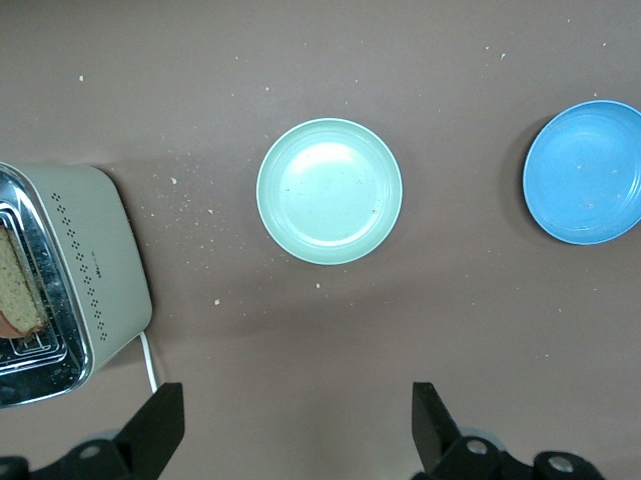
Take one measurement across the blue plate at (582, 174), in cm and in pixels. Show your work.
Actual size ≈ 19.4 cm
Opposite edges: (581, 104), (581, 244)
Apparent size = 244 - 104 = 140 px
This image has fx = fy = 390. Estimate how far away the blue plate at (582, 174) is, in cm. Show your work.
Depth = focal length × actual size / apparent size = 390 × 19.4 / 140 = 54.0 cm
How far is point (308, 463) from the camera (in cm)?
62.6
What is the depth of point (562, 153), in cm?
54.3
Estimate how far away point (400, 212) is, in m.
0.56
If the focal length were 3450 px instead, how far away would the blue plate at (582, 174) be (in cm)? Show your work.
Depth = focal length × actual size / apparent size = 3450 × 19.4 / 140 = 478.1 cm
